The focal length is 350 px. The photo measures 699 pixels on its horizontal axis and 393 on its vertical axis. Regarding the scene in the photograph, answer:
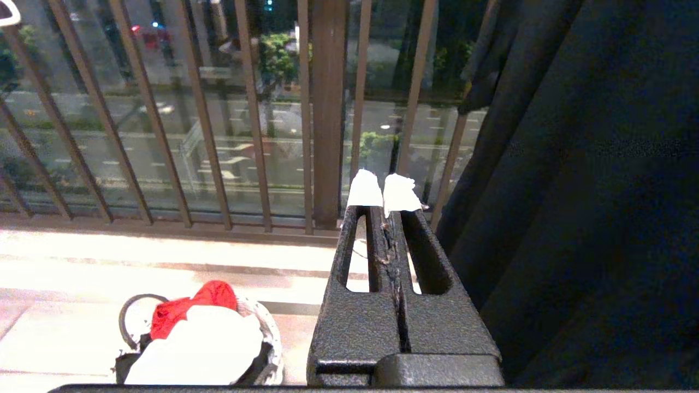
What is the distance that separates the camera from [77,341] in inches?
45.84

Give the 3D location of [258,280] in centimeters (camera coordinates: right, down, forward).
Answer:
(-30.7, 27.4, 117.3)

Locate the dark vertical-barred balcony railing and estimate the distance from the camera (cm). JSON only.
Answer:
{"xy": [322, 109], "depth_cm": 86.9}

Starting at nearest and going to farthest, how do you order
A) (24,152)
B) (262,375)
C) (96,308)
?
(262,375), (24,152), (96,308)

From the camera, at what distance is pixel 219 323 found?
77.7cm

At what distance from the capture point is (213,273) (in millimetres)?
1149

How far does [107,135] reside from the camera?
91.7 centimetres

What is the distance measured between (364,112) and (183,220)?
671mm

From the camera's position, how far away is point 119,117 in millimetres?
902

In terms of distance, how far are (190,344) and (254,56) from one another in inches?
25.09

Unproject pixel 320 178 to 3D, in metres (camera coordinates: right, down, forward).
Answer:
(-0.086, -0.052, 1.011)

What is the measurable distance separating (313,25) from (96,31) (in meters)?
0.469

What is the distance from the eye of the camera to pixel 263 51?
30.94 inches

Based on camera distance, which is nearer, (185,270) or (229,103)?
(229,103)

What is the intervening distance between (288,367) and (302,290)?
0.799ft

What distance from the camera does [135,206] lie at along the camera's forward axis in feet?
3.651

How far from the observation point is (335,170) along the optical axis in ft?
3.246
